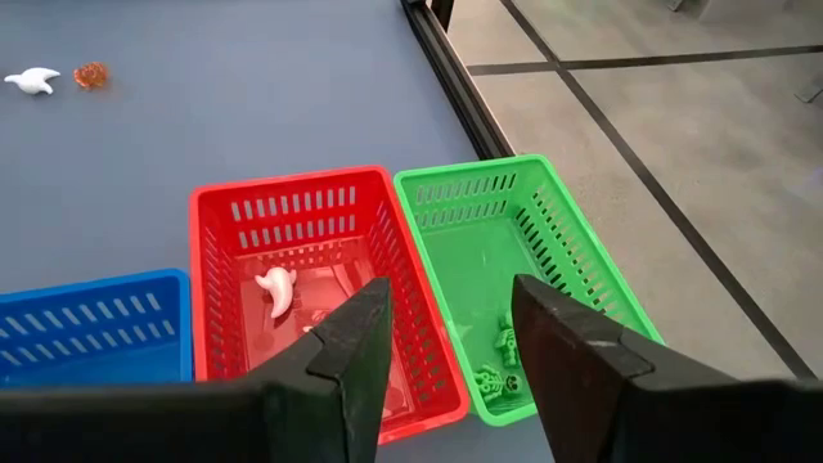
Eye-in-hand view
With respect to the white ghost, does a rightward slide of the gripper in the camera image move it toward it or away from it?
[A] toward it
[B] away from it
B

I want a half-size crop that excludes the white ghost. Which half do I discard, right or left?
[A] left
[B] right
A

